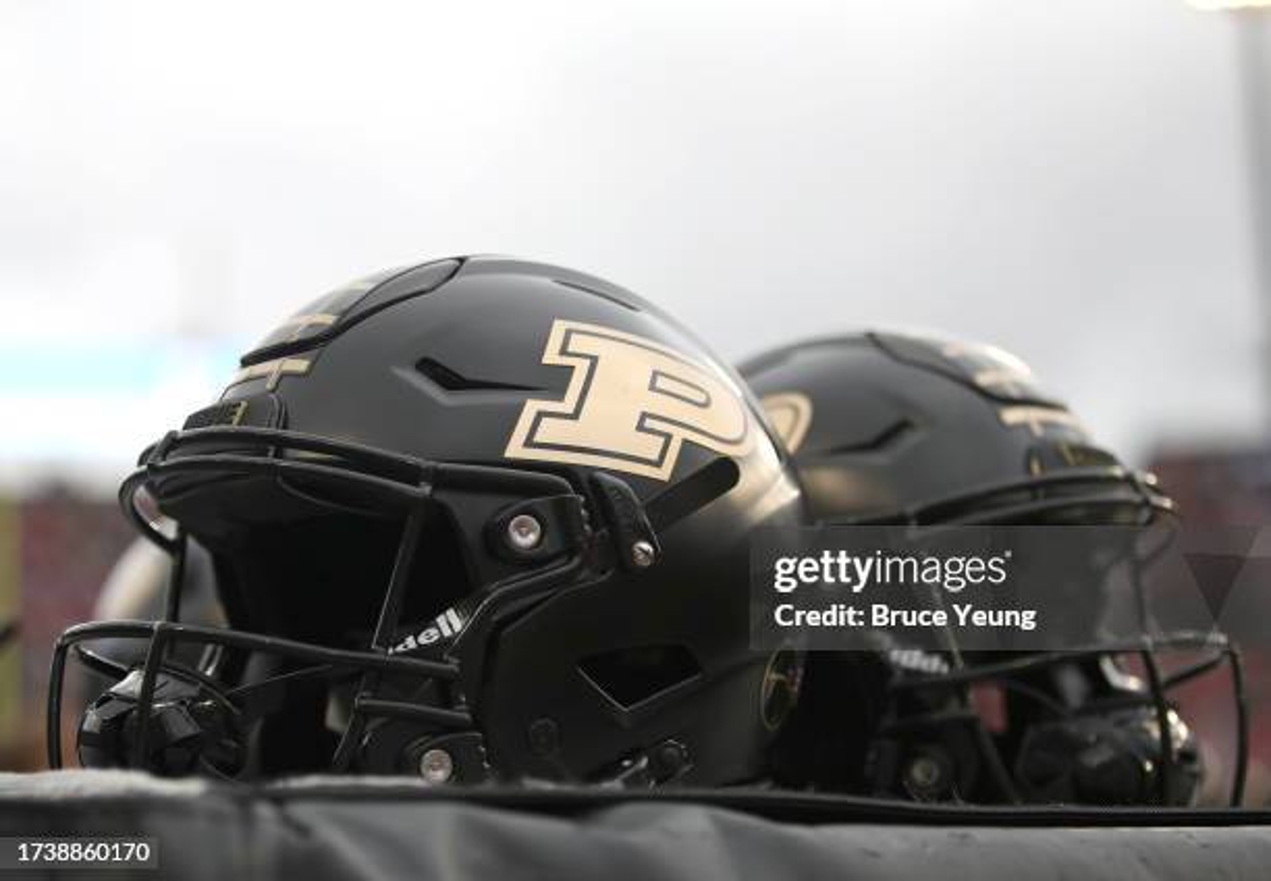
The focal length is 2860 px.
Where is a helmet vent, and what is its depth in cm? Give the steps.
Position in the image: (640, 672)
Endpoints: (586, 678), (700, 665)
Size in pixels = sqrt((700 - 586)**2 + (678 - 665)**2) = 115 px
Actual size ~ 4.7 cm
Distance from the camera = focal length * actual size / size in pixels = 2860 * 4.7 / 115 = 116.9 cm
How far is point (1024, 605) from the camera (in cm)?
129.8
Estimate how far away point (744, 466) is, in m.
1.207
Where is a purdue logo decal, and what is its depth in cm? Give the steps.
Position in the image: (628, 406)
Endpoints: (526, 402), (748, 414)
Size in pixels = sqrt((748 - 526)**2 + (414 - 402)**2) = 222 px
Actual size ~ 9.2 cm
Distance from the camera = focal length * actual size / size in pixels = 2860 * 9.2 / 222 = 118.5 cm
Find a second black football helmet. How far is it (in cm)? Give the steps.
Position in the image: (975, 474)
Endpoints: (862, 333), (1074, 798)
Size in pixels = sqrt((1074 - 862)**2 + (798 - 333)**2) = 511 px
Actual size ~ 25.4 cm
Distance from the camera = focal length * actual size / size in pixels = 2860 * 25.4 / 511 = 142.2 cm
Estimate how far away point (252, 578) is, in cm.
122.0
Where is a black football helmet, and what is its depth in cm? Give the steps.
Position in the image: (460, 551)
Endpoints: (61, 638), (796, 489)
Size in pixels = sqrt((796 - 61)**2 + (638 - 489)**2) = 750 px
Actual size ~ 30.5 cm
Distance from the camera = focal length * actual size / size in pixels = 2860 * 30.5 / 750 = 116.3 cm
